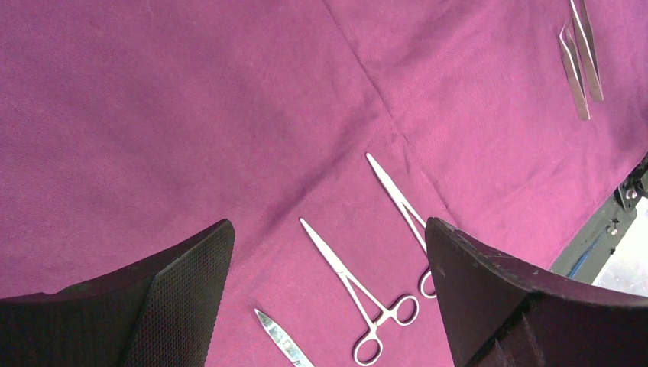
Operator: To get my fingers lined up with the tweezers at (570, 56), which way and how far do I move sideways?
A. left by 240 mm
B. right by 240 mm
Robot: B
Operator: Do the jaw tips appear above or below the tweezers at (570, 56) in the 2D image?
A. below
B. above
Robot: A
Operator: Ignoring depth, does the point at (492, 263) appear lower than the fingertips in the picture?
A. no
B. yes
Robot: B
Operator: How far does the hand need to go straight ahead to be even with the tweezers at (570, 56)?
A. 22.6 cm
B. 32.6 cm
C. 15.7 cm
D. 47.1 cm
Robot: A
